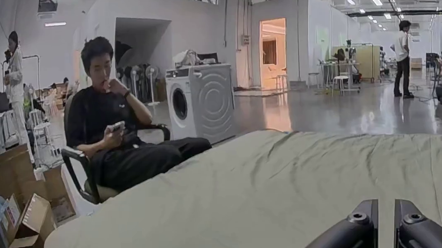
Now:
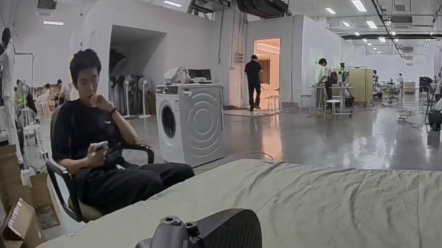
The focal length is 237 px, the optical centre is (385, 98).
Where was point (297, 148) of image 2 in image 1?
[306, 124]
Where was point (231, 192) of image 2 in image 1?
[250, 159]
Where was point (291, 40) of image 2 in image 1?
[296, 20]
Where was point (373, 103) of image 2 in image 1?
[380, 79]
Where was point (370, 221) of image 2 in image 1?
[387, 177]
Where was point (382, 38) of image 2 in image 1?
[387, 15]
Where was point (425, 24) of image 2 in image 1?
[430, 0]
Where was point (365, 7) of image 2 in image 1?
out of view
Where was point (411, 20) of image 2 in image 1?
out of view
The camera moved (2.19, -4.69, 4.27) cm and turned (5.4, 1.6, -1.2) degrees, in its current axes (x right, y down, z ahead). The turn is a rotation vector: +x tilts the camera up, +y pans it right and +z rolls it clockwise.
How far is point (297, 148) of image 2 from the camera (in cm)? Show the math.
In image 1: (306, 124)
Lens distortion: too large to triangulate
Depth ≈ 314.2 cm
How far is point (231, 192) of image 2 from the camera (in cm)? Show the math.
In image 1: (250, 159)
Lens distortion: too large to triangulate
Depth ≈ 67.8 cm
